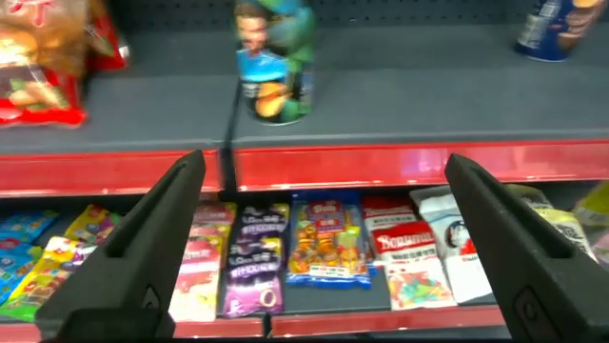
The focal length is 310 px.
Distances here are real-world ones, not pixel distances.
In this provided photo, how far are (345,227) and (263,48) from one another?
48.9cm

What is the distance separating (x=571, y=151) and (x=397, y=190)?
48.7 cm

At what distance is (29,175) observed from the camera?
297 millimetres

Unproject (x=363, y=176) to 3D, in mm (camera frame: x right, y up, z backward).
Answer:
(56, 0, -293)

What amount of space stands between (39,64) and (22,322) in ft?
1.799

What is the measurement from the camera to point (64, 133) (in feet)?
1.017

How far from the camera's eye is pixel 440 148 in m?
0.287

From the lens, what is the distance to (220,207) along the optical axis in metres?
0.733

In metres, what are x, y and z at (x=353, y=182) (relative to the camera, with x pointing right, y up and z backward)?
(0.046, -0.005, -0.294)

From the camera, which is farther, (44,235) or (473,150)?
(44,235)

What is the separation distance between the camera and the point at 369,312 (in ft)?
1.921

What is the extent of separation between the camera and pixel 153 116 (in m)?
0.325

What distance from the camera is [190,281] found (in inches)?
23.88

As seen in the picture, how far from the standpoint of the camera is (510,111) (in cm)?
32.3

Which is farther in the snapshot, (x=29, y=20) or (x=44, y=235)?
(x=44, y=235)

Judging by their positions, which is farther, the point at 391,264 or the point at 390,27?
the point at 391,264

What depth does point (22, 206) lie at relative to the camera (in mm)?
747

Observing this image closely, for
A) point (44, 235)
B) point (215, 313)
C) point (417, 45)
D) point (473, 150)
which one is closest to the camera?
point (473, 150)

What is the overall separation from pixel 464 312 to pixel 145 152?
62.2 centimetres

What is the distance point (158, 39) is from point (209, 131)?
28.4cm

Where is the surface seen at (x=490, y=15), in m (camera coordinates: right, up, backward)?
(0.300, 0.260, -0.501)

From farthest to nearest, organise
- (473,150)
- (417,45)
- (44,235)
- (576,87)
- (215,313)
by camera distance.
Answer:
(44,235), (215,313), (417,45), (576,87), (473,150)

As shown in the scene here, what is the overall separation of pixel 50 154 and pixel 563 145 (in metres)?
0.481
